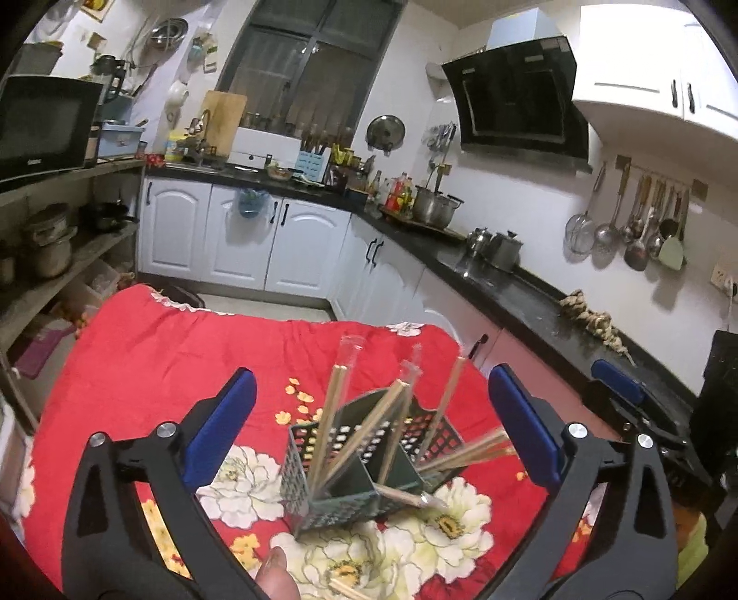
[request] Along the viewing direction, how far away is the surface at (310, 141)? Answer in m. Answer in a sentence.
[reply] The surface at (310, 141) sits about 1.85m away.
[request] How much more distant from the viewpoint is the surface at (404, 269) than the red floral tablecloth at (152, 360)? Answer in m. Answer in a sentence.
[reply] It's 0.74m farther away.
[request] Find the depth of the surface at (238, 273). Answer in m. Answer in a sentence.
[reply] I'd estimate 1.57m.
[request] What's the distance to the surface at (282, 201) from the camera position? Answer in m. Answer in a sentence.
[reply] That's 1.46m.
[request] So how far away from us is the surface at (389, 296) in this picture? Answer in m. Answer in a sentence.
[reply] The camera is 1.15m from the surface at (389, 296).
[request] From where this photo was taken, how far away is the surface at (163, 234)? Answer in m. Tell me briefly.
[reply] About 1.28m.
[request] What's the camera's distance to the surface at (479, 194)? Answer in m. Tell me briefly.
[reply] 1.48m.
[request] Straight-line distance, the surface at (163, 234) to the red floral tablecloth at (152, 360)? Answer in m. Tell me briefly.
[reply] 1.33m
